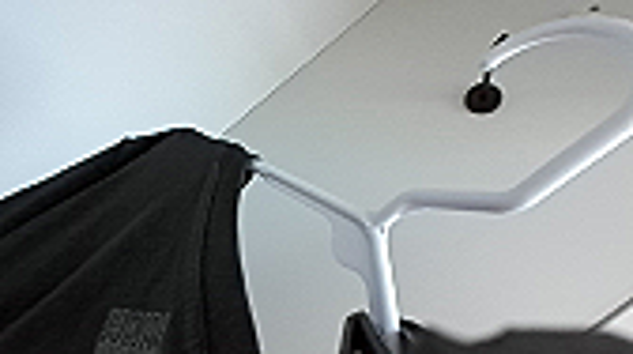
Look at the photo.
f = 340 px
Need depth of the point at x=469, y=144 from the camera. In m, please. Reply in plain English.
The distance from the camera to the point at x=469, y=144 is 0.420 m.
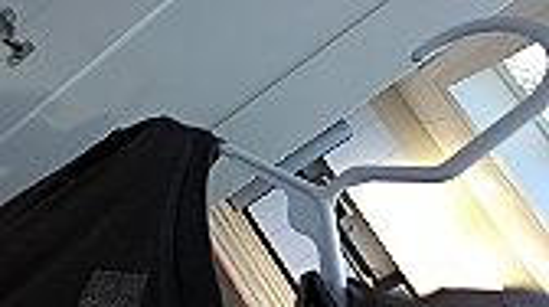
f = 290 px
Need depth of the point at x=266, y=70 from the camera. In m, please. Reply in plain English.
The distance from the camera to the point at x=266, y=70 is 0.419 m.
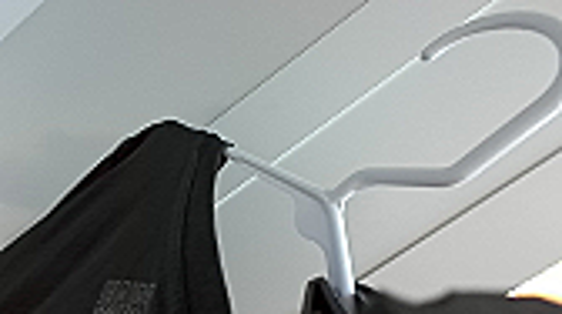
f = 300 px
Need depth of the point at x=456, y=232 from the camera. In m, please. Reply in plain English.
The distance from the camera to the point at x=456, y=232 is 0.343 m.
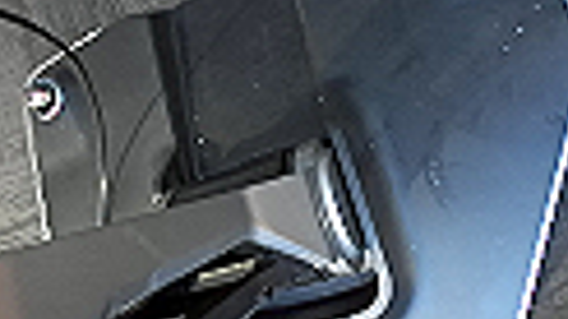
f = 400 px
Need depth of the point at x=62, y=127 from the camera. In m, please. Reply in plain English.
The distance from the camera to the point at x=62, y=127 is 0.536 m.
